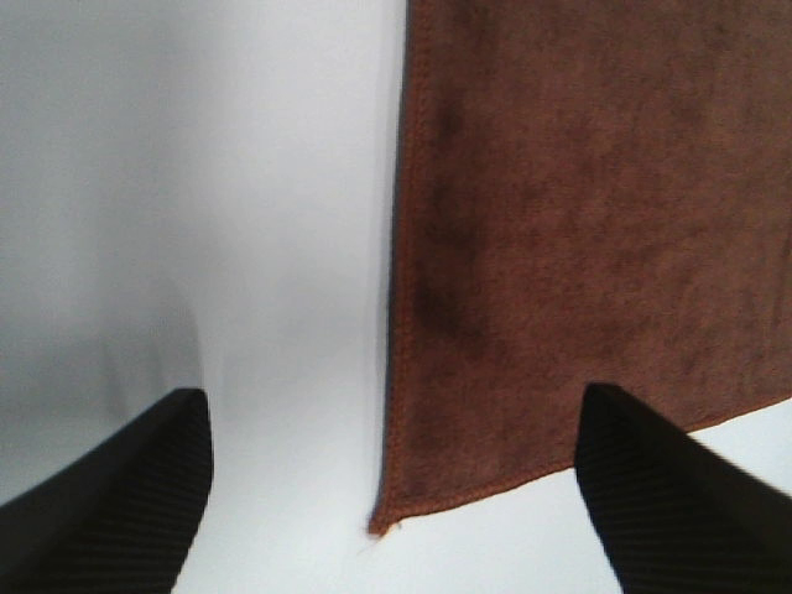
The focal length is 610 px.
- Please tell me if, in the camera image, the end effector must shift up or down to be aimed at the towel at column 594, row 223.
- Up.
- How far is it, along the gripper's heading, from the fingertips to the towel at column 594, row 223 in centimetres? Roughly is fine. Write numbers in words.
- Eight centimetres.
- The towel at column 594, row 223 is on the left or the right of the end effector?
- Right.
